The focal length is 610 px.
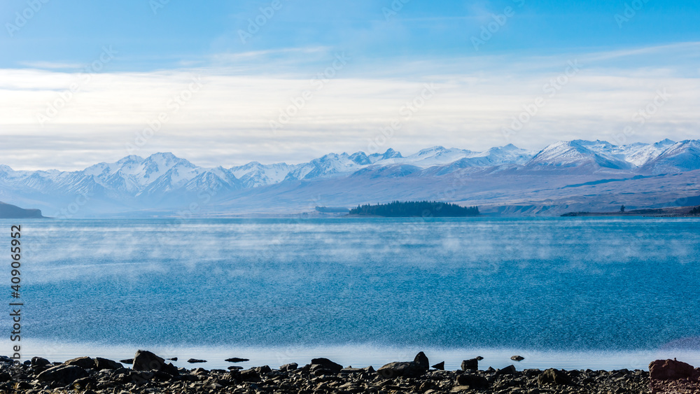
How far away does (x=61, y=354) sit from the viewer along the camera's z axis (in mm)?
20625

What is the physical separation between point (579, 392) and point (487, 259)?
48712mm

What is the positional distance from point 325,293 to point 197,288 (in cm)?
840

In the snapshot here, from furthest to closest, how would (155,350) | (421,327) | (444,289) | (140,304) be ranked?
(444,289) → (140,304) → (421,327) → (155,350)

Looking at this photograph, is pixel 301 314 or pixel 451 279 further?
pixel 451 279

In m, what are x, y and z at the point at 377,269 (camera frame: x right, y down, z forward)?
(2.32, 6.11, 51.53)

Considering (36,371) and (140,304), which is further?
(140,304)

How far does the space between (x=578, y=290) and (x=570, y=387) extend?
78.3 ft

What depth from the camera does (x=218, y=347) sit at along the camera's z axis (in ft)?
70.2

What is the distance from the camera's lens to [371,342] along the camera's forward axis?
877 inches

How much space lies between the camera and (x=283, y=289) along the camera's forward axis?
3800cm

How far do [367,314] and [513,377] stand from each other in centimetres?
1281

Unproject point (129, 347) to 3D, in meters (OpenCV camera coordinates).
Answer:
(-7.80, 5.31, 21.66)

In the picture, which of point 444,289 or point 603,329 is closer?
point 603,329

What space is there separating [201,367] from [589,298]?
22374 mm

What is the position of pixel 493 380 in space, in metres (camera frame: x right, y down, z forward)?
(3.64, 4.64, 15.54)

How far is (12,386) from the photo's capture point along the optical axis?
14.7 m

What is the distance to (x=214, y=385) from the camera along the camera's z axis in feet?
47.8

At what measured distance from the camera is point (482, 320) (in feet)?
86.7

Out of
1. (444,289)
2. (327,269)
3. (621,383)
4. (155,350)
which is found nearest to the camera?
(621,383)

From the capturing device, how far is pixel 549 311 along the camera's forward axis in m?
28.4

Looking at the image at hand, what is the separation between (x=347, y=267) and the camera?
5375 centimetres

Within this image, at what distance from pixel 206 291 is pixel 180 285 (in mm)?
4585
